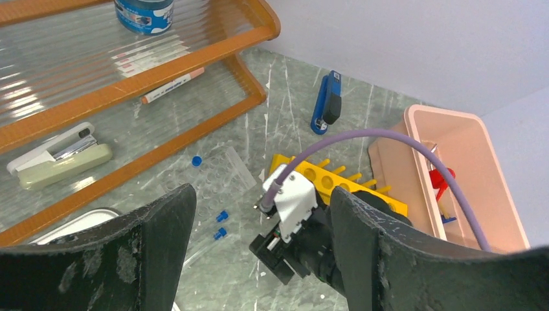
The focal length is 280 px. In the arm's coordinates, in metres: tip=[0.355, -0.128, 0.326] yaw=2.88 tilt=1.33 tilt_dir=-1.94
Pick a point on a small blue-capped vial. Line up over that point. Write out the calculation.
Small blue-capped vial: at (222, 232)
Going straight down, the gripper lands at: (188, 247)
Error right in the picture ≈ 0.046 m
Error up in the picture ≈ 0.024 m
Picture right, in the arm's axes = (cos(yaw), sin(yaw)) = (cos(2.88), sin(2.88)) = (-0.966, 0.259)
Picture up, in the arm's axes = (-sin(yaw), cos(yaw)) = (-0.259, -0.966)
Move = error right * picture right + error up * picture up = 0.046 * (-0.966, 0.259) + 0.024 * (-0.259, -0.966) = (-0.051, -0.011) m
Target = tip + move = (0.355, -0.128) + (-0.051, -0.011) = (0.304, -0.139) m
Distance to move = sqrt((-0.051)^2 + (-0.011)^2) = 0.052 m
Lined up before the move (within 0.02 m)? 0.052 >= 0.02, so no
